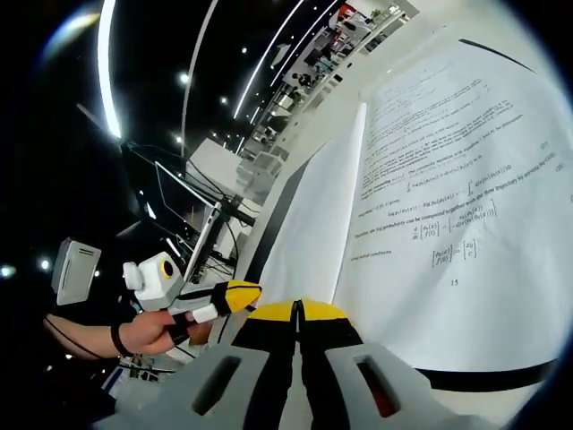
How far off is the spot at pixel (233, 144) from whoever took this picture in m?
4.70 meters.

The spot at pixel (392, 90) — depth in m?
0.17 meters.

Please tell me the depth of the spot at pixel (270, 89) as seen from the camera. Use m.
4.40 meters.

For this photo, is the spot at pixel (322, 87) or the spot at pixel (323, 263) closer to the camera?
The spot at pixel (323, 263).

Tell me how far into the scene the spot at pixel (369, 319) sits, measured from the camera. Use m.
0.08 meters.

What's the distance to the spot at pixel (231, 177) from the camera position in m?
4.26 meters.

